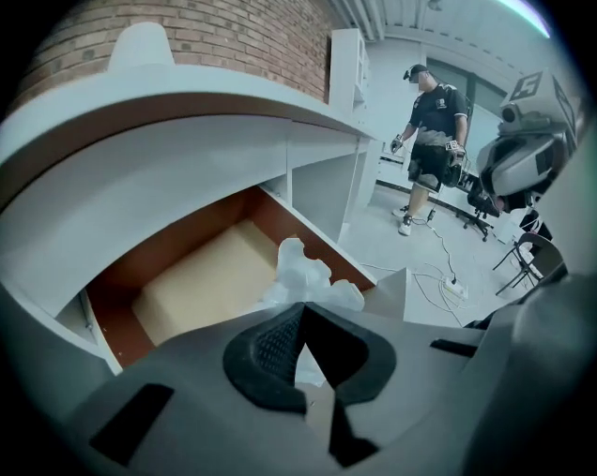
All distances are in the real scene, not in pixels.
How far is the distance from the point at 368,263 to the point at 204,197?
1.032 m

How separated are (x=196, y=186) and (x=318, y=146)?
260 mm

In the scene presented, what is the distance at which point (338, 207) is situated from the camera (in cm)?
74.9

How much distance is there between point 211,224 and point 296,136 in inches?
8.33

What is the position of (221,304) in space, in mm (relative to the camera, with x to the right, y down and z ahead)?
(-117, 102, 188)

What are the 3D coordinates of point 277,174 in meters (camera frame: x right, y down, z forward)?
(-0.032, -0.095, 0.199)

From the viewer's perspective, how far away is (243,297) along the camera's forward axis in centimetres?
20.7

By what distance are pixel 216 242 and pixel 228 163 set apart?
0.544 ft

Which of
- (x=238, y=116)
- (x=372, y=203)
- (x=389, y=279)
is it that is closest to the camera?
(x=238, y=116)

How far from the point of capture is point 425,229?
4.472ft

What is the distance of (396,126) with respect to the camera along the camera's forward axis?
148.9 cm

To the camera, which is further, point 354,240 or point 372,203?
point 372,203

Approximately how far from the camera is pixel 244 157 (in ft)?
0.464

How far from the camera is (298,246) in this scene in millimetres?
131

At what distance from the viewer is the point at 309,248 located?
0.769ft

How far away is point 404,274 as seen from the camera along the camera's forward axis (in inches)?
6.69

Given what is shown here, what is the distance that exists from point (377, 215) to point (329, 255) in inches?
59.44

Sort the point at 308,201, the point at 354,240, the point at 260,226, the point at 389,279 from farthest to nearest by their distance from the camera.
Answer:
the point at 354,240, the point at 308,201, the point at 260,226, the point at 389,279

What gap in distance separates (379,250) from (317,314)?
1.151 m

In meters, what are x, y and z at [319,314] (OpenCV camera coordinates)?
(0.014, 0.051, 0.088)

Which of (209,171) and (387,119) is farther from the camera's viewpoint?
(387,119)

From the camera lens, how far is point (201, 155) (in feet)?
0.334

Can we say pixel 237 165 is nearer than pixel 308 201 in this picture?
Yes
